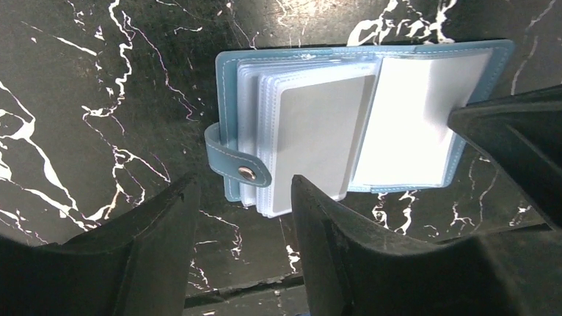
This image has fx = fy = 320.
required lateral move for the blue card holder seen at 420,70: right
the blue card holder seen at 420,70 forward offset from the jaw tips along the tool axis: 5.5 centimetres
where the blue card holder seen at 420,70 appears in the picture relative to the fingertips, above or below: above
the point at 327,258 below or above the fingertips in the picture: below
